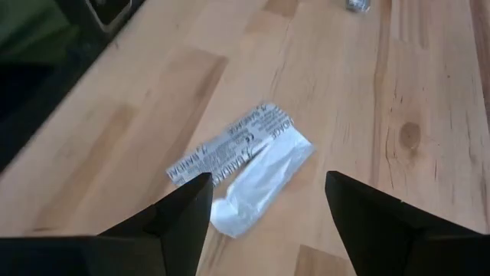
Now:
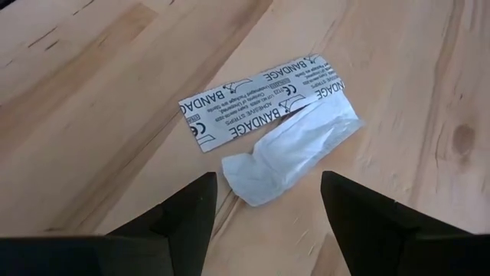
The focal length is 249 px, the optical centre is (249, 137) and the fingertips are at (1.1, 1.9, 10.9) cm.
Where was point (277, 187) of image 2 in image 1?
[251, 218]
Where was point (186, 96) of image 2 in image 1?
[170, 165]
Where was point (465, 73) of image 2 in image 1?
[401, 77]
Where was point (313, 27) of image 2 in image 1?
[260, 80]
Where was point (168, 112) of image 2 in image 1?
[159, 181]
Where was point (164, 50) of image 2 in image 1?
[148, 134]
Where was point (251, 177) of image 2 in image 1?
[229, 215]
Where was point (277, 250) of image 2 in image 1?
[261, 268]
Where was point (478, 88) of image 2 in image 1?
[415, 87]
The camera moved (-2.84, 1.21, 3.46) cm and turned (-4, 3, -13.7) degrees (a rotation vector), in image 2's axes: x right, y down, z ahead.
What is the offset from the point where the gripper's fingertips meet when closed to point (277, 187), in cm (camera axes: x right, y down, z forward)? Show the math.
Match in image 1: (251, 218)
Lens distortion: small
Corrected for the turn = (251, 218) rotated by (4, -3, 13.7) degrees = (221, 196)
Disparity in x = 221 − 277 = -56 px
Pixels from centre = 221 − 249 = -28 px
Depth = (focal length × move right − pixels from centre × move ahead) ÷ disparity = (249 × (-2.84) − (-28) × 3.46) ÷ (-56) = (-707.16 − (-96.88)) ÷ (-56) = -610.28 ÷ (-56) = 10.9 cm
Right of the camera = (x − centre x) × depth ÷ focal length = (277 − 249) × 10.9 ÷ 249 = 1.2 cm
Down from the camera = (y − centre y) × depth ÷ focal length = (187 − 137) × 10.9 ÷ 249 = 2.2 cm
From the fingertips = (right, down, depth) − fingertips = (1.2, 2.2, 10.9) − (1.1, 1.9, 10.9) = (0.1, 0.3, 0.0) cm
Is that point where the fingertips would close? yes
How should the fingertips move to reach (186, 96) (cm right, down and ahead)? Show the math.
Match in image 1: (170, 165)
Lens distortion: small
Corrected for the turn = (170, 165) rotated by (4, -3, 13.7) degrees = (153, 127)
Disparity in x = 153 − 186 = -33 px
Pixels from centre = 153 − 249 = -96 px
Depth = (focal length × move right − pixels from centre × move ahead) ÷ disparity = (249 × (-2.84) − (-96) × 3.46) ÷ (-33) = (-707.16 − (-332.16)) ÷ (-33) = -375 ÷ (-33) = 11.4 cm
Right of the camera = (x − centre x) × depth ÷ focal length = (186 − 249) × 11.4 ÷ 249 = -2.9 cm
Down from the camera = (y − centre y) × depth ÷ focal length = (96 − 137) × 11.4 ÷ 249 = -1.9 cm
From the fingertips = (right, down, depth) − fingertips = (-2.9, -1.9, 11.4) − (1.1, 1.9, 10.9) = (-4.0, -3.8, 0.5) cm
Is that point where the fingertips would close? no
